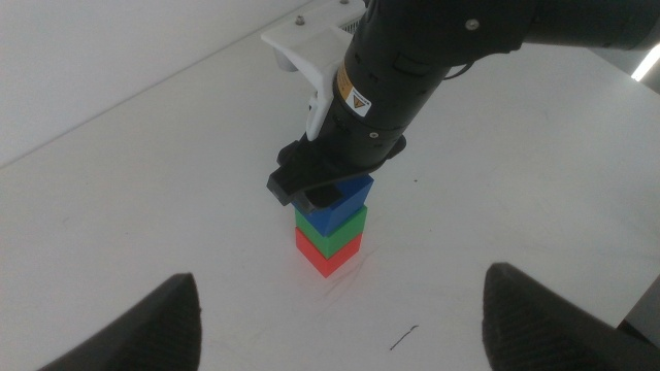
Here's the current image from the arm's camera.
the solid blue cube ahead of fingertips along the tool axis (cm): 26.5
the solid blue cube sideways correction (cm; count right as positive): -0.7
